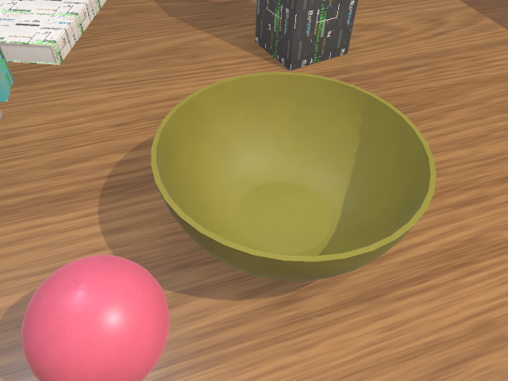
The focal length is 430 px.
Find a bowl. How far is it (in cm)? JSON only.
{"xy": [292, 174], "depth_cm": 32.5}
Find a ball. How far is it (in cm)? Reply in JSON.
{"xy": [96, 322], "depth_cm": 17.7}
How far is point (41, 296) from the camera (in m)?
0.186
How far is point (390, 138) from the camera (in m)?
0.287
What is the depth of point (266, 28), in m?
0.449
